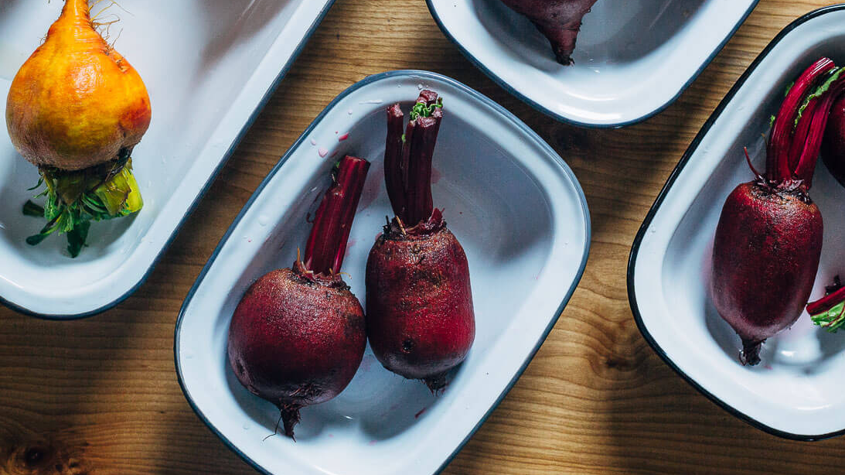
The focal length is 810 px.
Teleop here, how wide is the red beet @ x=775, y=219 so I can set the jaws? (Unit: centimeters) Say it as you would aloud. Five centimetres
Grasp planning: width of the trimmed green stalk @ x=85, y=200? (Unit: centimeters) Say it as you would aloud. Three centimetres
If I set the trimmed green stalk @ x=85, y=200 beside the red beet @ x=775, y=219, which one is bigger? The red beet
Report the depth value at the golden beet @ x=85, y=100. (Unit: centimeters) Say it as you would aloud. Thirty-five centimetres
